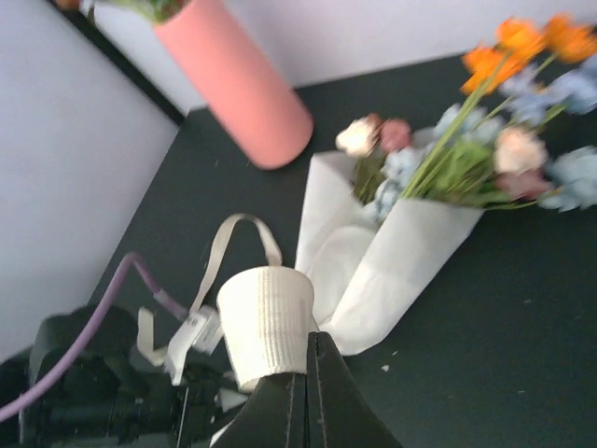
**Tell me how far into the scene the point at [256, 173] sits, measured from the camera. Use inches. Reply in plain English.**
The point at [256, 173] is at a depth of 25.5 in.

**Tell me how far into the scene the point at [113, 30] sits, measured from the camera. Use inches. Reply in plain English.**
The point at [113, 30] is at a depth of 29.1 in.

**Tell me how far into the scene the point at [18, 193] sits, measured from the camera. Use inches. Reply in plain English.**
The point at [18, 193] is at a depth of 26.0 in.

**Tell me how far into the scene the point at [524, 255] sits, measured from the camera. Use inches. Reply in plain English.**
The point at [524, 255] is at a depth of 14.6 in.

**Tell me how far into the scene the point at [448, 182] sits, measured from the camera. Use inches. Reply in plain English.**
The point at [448, 182] is at a depth of 15.8 in.

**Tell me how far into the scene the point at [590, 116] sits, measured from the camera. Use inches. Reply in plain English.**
The point at [590, 116] is at a depth of 16.1 in.

